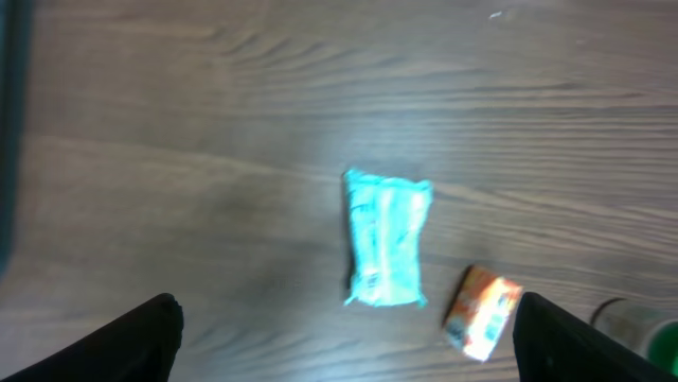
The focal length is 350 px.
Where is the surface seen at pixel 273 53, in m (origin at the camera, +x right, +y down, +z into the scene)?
(-0.064, -0.133, 0.331)

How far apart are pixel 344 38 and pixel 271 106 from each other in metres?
0.098

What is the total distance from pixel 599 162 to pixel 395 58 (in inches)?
9.46

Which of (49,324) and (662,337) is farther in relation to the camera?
(49,324)

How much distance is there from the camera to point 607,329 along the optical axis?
0.337m

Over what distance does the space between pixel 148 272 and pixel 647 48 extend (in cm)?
55.7

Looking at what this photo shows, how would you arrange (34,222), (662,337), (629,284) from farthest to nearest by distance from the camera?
(629,284) → (34,222) → (662,337)

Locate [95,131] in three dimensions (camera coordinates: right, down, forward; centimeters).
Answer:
(-22.8, -5.7, 31.8)

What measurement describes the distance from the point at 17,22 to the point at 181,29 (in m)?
0.139

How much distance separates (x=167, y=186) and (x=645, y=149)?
49.1 cm

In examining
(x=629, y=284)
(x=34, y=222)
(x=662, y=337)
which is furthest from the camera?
(x=629, y=284)

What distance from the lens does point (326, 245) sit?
0.337m

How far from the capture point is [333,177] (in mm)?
336

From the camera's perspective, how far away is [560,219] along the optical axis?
1.166ft

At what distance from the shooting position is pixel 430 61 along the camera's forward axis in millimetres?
343

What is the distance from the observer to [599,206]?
359 millimetres

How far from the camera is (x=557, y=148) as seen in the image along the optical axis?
354 mm

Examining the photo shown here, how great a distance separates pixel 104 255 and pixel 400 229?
27.7cm

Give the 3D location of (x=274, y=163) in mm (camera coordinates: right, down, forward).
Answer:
(-63, -27, 332)

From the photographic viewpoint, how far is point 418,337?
345 mm

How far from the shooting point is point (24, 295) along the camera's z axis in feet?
1.031

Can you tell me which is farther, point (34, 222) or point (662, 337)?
point (34, 222)
